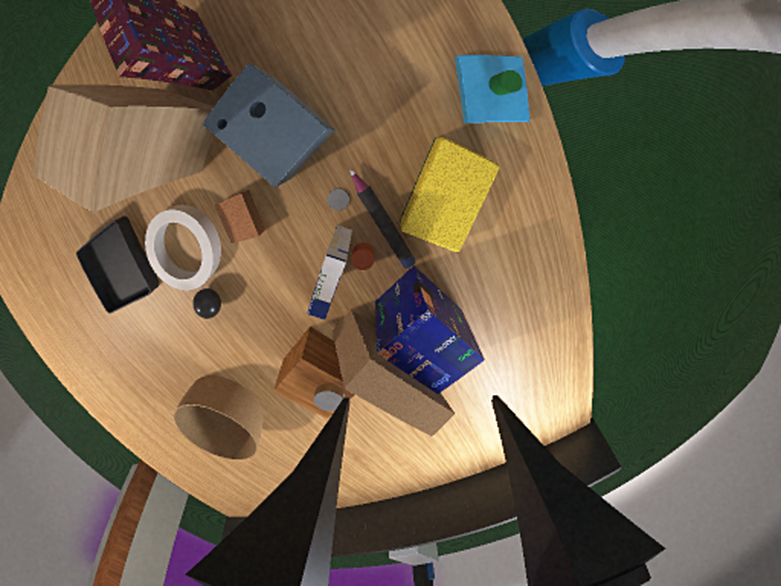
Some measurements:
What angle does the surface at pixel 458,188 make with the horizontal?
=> 0 deg
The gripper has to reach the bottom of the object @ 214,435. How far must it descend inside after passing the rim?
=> 2.7 inches
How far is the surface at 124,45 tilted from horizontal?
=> 0 deg
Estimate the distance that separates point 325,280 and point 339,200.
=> 4.1 inches
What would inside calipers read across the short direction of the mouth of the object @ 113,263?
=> 4.4 inches
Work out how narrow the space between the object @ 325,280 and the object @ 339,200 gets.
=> 0.7 inches
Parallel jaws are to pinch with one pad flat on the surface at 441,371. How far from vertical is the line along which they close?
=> 0 deg
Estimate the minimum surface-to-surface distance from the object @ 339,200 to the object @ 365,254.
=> 1.8 inches
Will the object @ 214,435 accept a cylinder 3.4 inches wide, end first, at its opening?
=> Yes
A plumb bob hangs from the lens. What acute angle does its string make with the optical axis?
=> 29 deg
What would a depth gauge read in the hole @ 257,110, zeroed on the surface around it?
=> 0.5 inches
